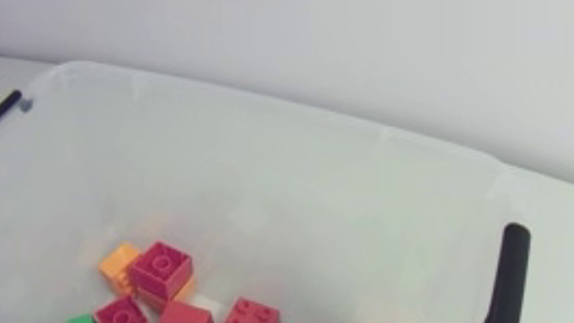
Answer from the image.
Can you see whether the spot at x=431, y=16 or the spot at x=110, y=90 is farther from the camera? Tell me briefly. It would be the spot at x=431, y=16.
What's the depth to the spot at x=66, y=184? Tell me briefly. Depth: 0.310 m.
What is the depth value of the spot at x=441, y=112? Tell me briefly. The depth is 0.483 m.
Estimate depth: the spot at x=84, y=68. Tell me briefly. It's roughly 0.284 m from the lens.
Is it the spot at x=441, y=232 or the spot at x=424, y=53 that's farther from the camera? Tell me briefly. The spot at x=424, y=53.
